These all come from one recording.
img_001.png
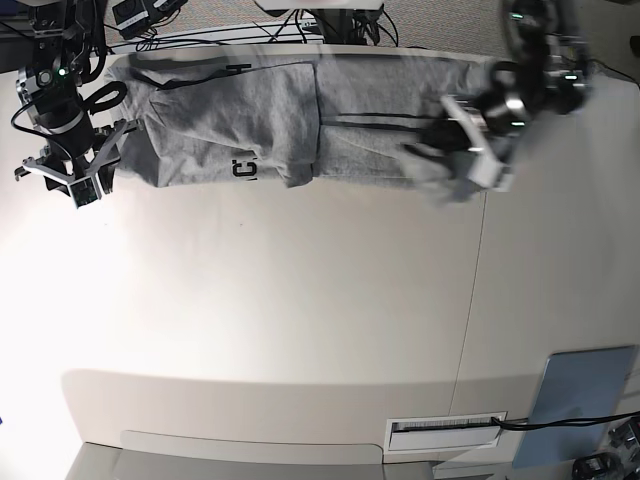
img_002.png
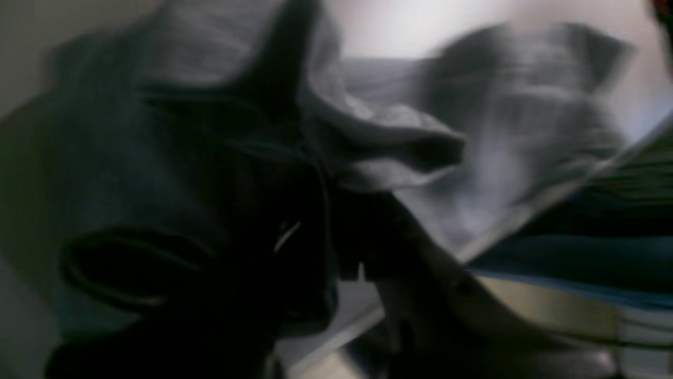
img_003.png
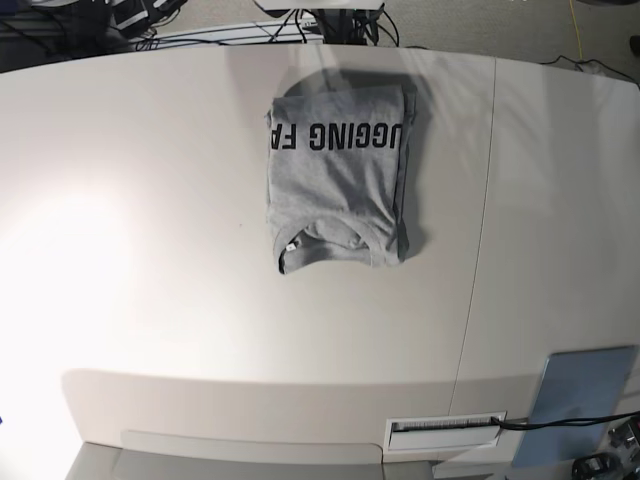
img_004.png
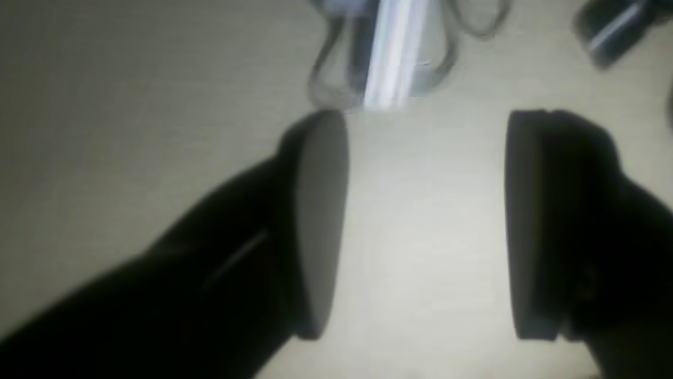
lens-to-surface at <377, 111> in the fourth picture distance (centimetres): 83
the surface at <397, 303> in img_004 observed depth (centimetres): 108
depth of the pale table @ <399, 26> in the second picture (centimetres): 23
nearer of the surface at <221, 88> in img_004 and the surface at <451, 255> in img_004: surface at <221, 88> in img_004
